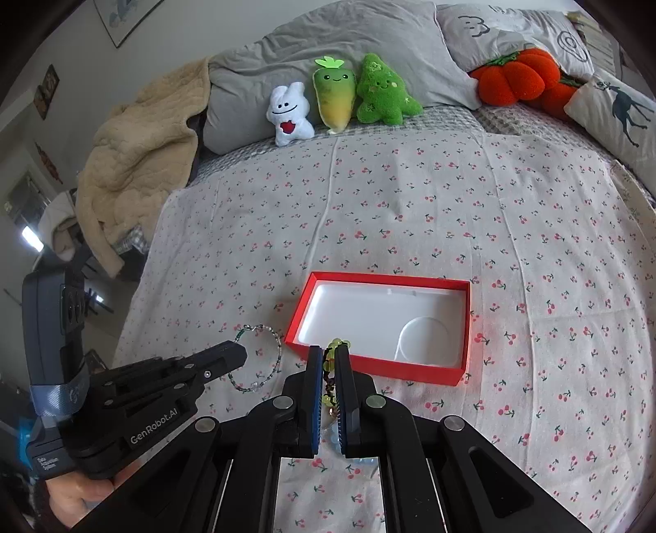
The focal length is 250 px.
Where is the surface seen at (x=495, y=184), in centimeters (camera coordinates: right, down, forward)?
(27.7, -17.4, 32.9)

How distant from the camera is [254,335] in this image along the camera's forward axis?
327 millimetres

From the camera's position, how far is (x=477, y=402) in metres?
0.203

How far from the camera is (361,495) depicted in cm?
18.4

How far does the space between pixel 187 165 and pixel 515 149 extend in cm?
94.7

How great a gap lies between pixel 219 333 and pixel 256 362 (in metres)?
0.087

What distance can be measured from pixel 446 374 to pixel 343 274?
0.152 metres

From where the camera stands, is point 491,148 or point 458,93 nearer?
point 491,148

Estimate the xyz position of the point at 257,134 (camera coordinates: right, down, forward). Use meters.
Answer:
(-0.230, -0.492, 0.678)

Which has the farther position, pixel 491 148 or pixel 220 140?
pixel 220 140

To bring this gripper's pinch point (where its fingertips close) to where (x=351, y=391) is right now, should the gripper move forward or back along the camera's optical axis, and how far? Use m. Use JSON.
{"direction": "back", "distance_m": 0.047}

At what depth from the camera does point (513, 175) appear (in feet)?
1.052

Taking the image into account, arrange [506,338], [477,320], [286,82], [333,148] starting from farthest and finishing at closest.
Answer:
[286,82] → [333,148] → [477,320] → [506,338]

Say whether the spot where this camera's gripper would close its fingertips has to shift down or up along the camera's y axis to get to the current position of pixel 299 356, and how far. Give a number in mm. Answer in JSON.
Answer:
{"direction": "down", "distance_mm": 46}

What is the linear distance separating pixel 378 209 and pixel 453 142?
22.1 centimetres

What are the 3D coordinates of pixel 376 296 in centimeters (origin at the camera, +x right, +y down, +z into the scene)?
(5.1, 0.9, 27.3)

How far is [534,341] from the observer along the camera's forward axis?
0.685 ft

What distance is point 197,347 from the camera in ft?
1.144

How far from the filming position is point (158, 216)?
0.680 m

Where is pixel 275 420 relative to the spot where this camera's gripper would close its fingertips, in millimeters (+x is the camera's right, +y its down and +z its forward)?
(-17, 4, -61)

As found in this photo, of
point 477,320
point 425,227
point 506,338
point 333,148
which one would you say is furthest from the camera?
point 333,148

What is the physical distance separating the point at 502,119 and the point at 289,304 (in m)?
0.702

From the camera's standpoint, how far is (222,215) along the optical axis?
525 mm

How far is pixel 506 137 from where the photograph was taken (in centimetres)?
35.7

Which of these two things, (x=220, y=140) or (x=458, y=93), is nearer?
(x=458, y=93)

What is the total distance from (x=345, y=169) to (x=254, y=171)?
0.217 metres

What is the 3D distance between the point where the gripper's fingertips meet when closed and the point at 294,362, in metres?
0.180
